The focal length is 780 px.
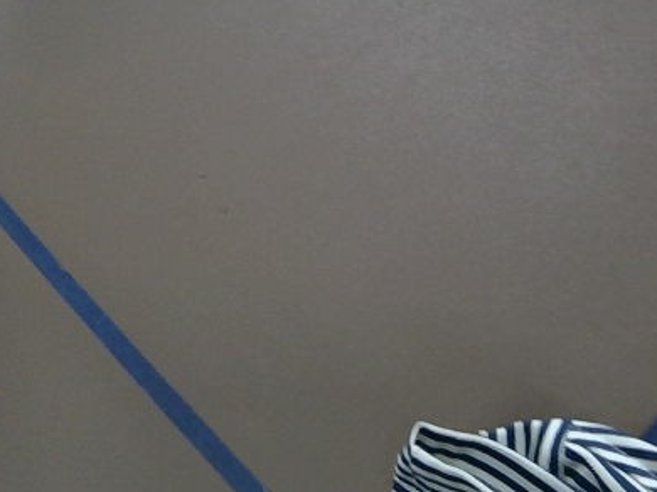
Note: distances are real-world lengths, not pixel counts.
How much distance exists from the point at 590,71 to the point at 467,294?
0.302ft

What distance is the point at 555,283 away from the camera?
0.263m

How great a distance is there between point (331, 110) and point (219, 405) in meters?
0.127

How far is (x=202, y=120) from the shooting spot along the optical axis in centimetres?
34.9

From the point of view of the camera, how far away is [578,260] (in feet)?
0.857

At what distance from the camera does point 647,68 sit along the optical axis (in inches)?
10.56

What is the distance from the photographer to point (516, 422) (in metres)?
0.257

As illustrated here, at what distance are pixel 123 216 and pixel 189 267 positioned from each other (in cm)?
4.5

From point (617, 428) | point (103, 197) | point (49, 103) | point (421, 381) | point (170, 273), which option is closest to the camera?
point (617, 428)

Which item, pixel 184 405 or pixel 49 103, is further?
pixel 49 103

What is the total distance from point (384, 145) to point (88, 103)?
0.158 metres

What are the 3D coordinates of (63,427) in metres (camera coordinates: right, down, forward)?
(-0.113, 0.078, 0.341)

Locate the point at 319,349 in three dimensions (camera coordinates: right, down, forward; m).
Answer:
(-0.003, 0.039, 0.296)

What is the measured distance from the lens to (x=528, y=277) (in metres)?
0.267

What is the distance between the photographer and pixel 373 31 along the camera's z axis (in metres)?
0.322

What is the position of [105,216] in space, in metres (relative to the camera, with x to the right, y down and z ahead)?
(-0.100, -0.013, 0.360)

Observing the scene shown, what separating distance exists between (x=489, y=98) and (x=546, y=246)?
0.063 metres

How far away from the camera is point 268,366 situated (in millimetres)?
304

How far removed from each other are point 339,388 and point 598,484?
0.099m

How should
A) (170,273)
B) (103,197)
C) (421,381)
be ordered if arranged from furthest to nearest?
(103,197)
(170,273)
(421,381)

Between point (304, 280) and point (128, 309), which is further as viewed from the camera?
point (128, 309)

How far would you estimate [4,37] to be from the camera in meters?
0.418

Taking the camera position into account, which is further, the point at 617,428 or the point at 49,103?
the point at 49,103
